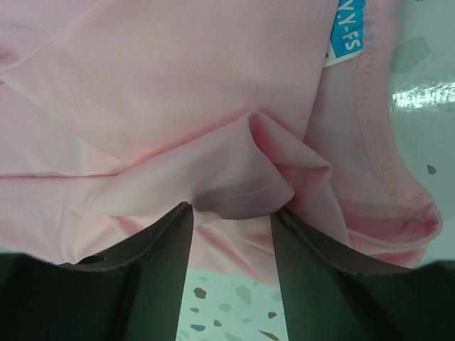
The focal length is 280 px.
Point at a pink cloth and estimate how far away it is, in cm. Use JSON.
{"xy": [143, 106], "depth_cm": 14.8}
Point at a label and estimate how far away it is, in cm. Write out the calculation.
Location: (346, 35)
Edge pixels: (332, 30), (362, 37)
Size in the image = sqrt((362 - 332)^2 + (37 - 30)^2) = 31 px
True size: about 1.2 cm
Depth = focal length * true size / size in the image = 280 * 1.2 / 31 = 10.8 cm
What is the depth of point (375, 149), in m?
0.128
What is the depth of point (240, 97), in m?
0.134
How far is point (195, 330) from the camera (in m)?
0.285
